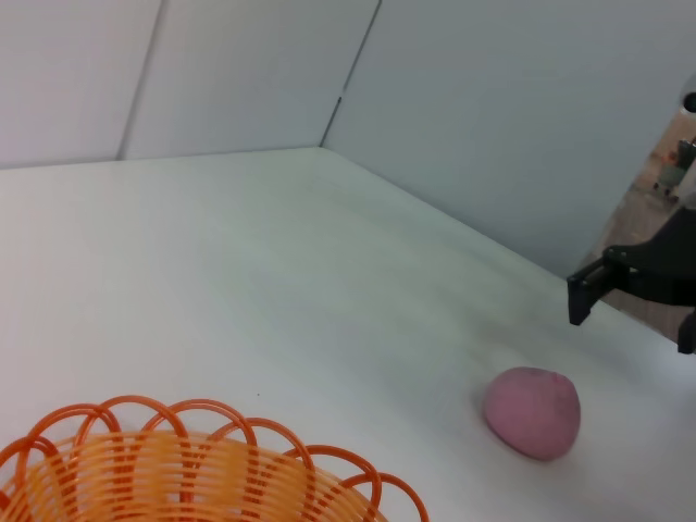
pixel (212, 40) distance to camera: 617 millimeters
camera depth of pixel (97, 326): 387 millimeters
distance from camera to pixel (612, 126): 804 millimeters
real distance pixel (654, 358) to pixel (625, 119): 285 millimeters
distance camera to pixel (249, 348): 428 millimeters
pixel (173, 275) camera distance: 467 millimeters
